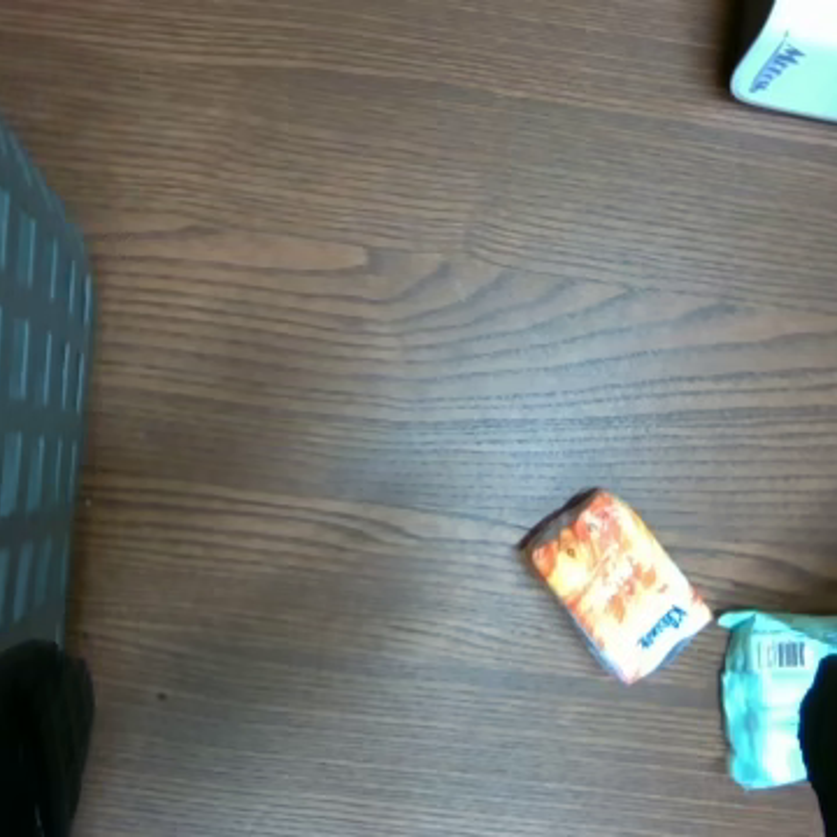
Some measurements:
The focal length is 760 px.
Which side of the photo is the small orange packet @ x=635, y=605 on, left or right?
(A) right
(B) left
Answer: A
To move the small orange packet @ x=635, y=605 to the centre of the picture, should it be slid right or left?
(A) left
(B) right
Answer: A
